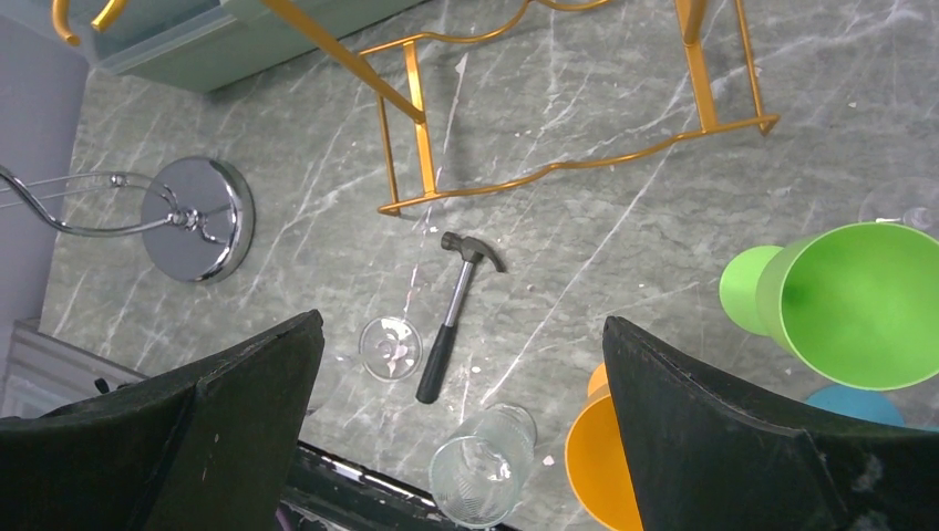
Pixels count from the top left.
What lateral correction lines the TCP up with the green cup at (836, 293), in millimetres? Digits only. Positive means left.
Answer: -241
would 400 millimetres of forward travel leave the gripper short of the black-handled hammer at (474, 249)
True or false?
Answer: false
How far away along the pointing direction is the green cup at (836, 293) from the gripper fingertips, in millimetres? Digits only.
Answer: 105
